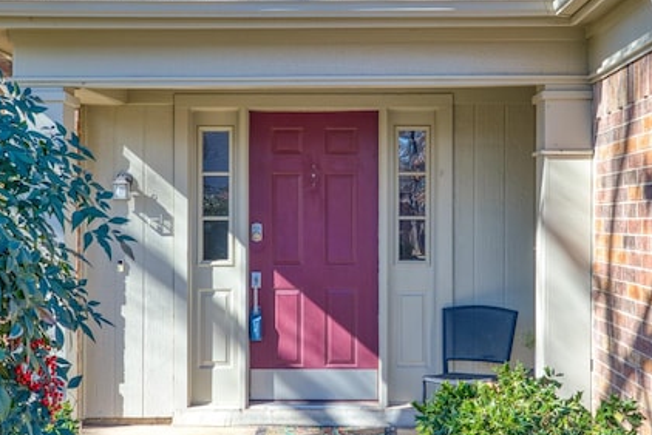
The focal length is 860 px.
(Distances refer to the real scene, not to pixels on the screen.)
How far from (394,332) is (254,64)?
2336 millimetres

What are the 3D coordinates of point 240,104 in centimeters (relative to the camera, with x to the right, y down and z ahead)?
(-61, -80, 610)

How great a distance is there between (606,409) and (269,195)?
3.07m

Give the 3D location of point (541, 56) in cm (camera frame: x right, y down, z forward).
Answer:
(119, -89, 483)

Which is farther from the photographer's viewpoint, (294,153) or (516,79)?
(294,153)

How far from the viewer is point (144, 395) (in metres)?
6.07

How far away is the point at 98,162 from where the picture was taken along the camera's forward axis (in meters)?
6.08

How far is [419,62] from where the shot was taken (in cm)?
481

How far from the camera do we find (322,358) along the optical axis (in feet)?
20.3

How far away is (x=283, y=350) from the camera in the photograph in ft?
20.3

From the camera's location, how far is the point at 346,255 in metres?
6.20

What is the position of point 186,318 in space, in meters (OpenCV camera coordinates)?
(-0.99, 0.71, 6.05)

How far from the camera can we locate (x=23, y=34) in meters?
4.81

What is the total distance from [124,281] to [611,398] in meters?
3.49

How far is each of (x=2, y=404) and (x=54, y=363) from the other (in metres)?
0.38

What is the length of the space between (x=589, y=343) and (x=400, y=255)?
1736 millimetres

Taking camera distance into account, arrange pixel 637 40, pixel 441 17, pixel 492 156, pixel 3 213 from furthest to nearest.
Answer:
1. pixel 492 156
2. pixel 441 17
3. pixel 637 40
4. pixel 3 213

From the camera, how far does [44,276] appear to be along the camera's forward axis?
2511mm

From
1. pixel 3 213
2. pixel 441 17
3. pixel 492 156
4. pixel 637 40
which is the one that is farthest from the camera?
pixel 492 156

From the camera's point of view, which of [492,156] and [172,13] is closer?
[172,13]

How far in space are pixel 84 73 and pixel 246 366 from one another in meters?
2.40

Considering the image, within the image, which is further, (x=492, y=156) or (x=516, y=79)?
(x=492, y=156)

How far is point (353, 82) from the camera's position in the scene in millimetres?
4795
